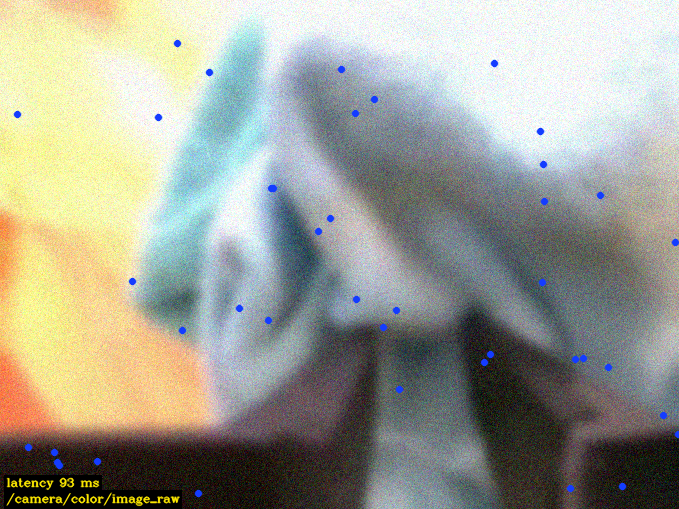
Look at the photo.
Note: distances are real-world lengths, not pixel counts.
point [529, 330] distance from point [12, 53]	313 mm
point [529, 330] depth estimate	92 mm
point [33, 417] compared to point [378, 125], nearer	Point [378, 125]
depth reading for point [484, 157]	77 mm
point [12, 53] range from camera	272 mm
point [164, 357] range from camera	231 mm
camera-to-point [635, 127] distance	74 mm
